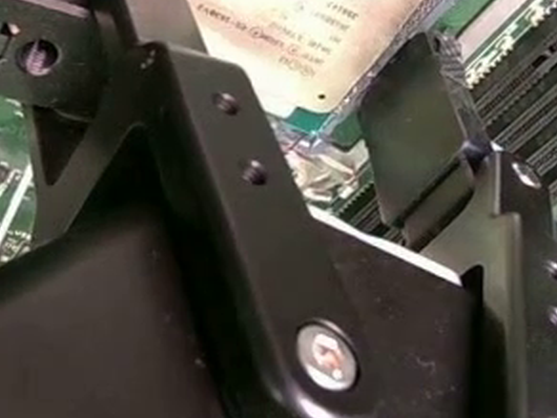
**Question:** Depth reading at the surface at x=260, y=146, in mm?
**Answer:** 87 mm

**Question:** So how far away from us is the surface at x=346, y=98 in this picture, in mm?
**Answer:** 157 mm

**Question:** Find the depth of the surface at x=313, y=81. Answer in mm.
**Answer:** 152 mm

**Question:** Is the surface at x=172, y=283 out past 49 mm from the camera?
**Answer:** yes

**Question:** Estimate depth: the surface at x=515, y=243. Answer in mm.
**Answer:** 106 mm

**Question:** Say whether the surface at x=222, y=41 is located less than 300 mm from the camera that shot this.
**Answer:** yes

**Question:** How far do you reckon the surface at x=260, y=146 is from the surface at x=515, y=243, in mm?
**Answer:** 41 mm

